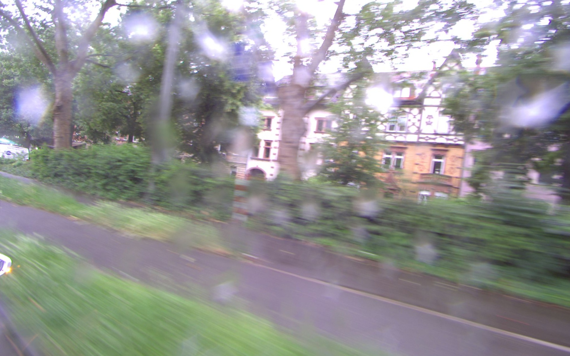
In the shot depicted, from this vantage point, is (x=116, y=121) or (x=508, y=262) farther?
(x=116, y=121)

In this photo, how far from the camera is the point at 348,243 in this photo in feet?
20.4

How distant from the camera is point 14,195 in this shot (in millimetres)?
8127

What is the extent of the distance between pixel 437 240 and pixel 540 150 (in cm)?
1222

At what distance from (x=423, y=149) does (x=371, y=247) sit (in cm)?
2543

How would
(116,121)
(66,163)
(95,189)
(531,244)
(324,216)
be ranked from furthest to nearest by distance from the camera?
(116,121) → (66,163) → (95,189) → (324,216) → (531,244)

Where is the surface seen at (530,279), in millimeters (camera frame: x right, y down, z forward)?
(3982, 1468, 4776)

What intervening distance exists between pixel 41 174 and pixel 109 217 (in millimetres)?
10880

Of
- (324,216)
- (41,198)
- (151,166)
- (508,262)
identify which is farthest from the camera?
(151,166)

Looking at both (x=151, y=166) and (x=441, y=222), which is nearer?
(x=441, y=222)

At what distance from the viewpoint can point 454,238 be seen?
5573 millimetres

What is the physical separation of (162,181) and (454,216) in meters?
8.20

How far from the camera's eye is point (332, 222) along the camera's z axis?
6.61 metres

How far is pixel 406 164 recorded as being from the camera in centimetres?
2924

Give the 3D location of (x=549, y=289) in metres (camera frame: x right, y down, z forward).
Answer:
(4.10, 1.55, 4.57)

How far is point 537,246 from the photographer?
181 inches

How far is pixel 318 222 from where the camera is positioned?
677 centimetres

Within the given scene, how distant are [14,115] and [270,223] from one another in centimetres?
4342

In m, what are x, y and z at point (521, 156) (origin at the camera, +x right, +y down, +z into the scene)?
(11.79, -1.43, 14.70)

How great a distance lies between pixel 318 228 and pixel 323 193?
758mm

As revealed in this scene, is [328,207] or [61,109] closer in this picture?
[328,207]

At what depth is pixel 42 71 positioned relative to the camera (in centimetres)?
1761

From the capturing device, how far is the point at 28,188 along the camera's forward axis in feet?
28.0
